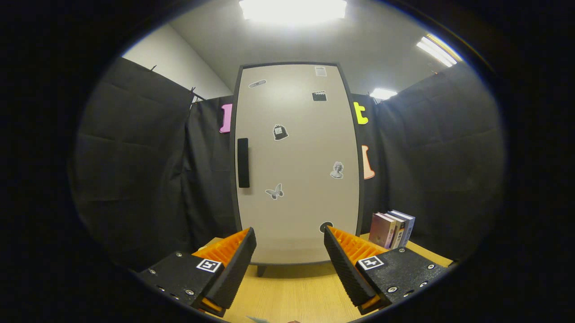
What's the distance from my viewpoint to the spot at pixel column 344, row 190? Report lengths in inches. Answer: 15.1
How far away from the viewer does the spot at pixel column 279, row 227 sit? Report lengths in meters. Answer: 0.377
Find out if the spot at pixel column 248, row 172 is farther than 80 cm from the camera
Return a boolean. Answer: false
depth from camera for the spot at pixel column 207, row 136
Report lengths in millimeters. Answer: 1089
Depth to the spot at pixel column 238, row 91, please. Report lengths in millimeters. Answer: 393
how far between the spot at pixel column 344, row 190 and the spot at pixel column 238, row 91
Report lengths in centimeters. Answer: 47.4
